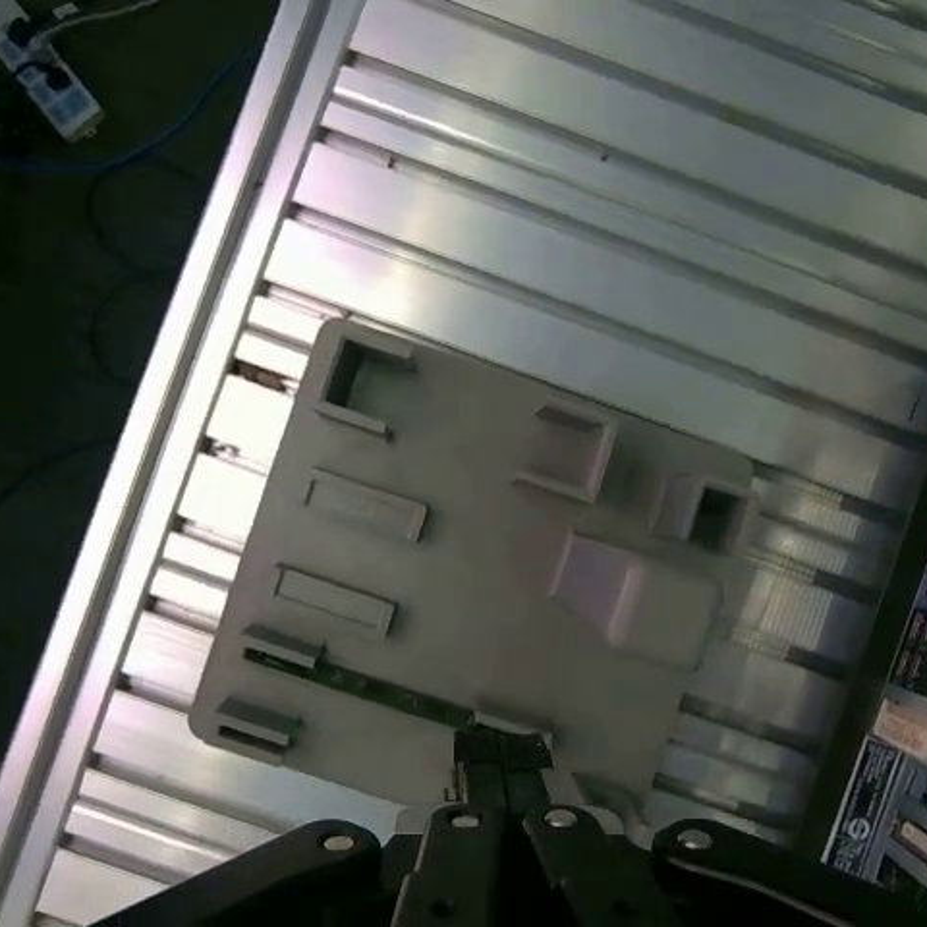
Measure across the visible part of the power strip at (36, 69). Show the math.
True size ≈ 7.2 cm
Edges: (19, 84), (56, 53)
Size in pixels = √((56 − 19)² + (84 − 53)²) = 48 px
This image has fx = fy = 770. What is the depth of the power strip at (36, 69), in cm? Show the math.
Distance from the camera = focal length × true size ÷ size in pixels = 770 × 7.2 ÷ 48 = 115.5 cm
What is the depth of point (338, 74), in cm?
36.2
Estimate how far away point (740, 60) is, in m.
0.370
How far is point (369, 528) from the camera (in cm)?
35.4
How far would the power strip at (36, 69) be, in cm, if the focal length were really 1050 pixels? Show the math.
Distance from the camera = focal length × true size ÷ size in pixels = 1050 × 7.2 ÷ 48 = 157.5 cm
